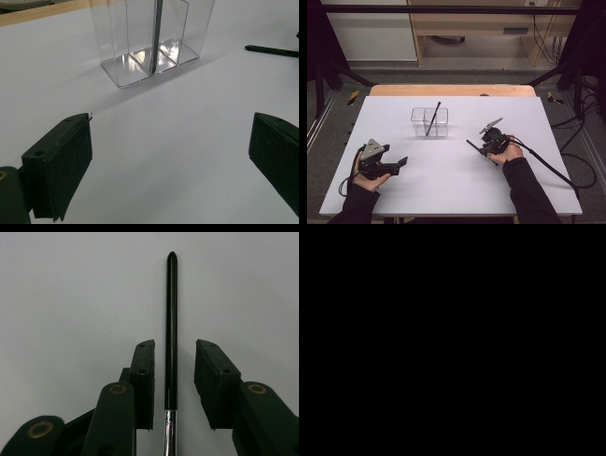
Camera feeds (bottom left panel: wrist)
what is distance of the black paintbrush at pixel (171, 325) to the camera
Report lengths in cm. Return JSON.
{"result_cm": 12.8}
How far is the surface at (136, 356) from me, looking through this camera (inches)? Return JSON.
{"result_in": 3.3}
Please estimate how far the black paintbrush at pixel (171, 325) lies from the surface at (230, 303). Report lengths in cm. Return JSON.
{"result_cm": 4.2}
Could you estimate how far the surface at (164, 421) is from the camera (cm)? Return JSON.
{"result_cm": 12.0}
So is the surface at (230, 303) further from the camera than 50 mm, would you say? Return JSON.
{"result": true}
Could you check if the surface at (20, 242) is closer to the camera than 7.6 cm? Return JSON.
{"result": false}
